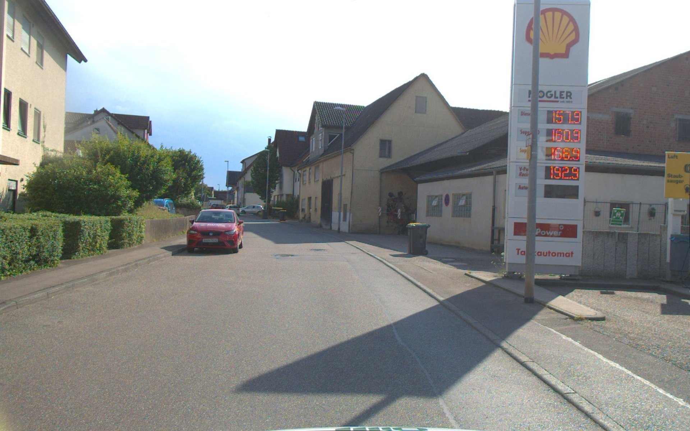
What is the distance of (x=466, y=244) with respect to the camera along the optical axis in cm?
2522

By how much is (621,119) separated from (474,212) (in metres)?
11.8

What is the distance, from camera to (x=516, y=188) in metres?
13.3

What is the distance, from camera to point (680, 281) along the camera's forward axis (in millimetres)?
13175

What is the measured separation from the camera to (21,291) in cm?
950

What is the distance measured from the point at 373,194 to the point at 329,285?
2911 cm

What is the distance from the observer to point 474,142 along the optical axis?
30663 mm

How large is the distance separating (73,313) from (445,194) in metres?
20.8

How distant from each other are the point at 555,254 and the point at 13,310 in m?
10.7

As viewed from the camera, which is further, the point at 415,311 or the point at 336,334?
the point at 415,311

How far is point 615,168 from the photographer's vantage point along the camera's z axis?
2020cm

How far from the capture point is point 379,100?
5066 cm

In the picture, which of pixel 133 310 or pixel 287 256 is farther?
pixel 287 256

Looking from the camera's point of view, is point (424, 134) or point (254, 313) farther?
point (424, 134)

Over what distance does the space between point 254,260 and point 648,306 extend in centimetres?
1122

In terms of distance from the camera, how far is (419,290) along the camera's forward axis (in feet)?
36.3

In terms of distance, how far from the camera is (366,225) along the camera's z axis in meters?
40.6

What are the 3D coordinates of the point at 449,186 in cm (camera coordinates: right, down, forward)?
(463, -112, 2708)

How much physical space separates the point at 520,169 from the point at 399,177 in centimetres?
2788

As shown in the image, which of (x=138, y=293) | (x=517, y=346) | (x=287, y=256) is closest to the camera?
(x=517, y=346)

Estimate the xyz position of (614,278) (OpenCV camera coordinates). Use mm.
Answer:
(6168, 1474, 13558)

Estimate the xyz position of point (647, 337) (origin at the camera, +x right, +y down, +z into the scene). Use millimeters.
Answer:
(3514, 1413, 6859)

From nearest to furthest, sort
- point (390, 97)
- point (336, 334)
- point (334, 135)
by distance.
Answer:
point (336, 334) → point (390, 97) → point (334, 135)
